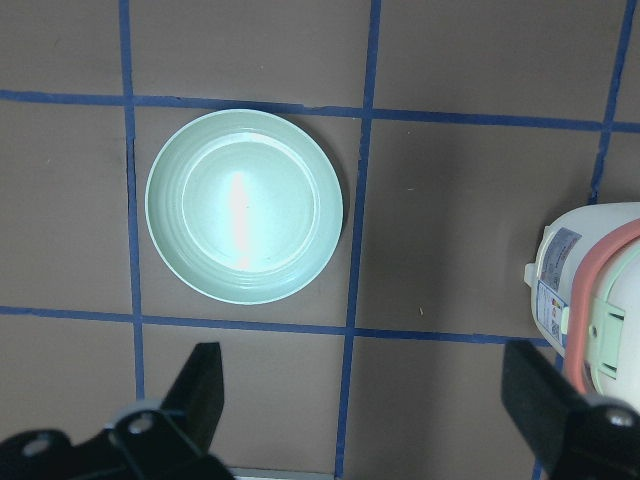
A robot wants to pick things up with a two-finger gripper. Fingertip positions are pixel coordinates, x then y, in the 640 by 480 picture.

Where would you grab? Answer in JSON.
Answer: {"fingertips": [[187, 114], [209, 150]]}

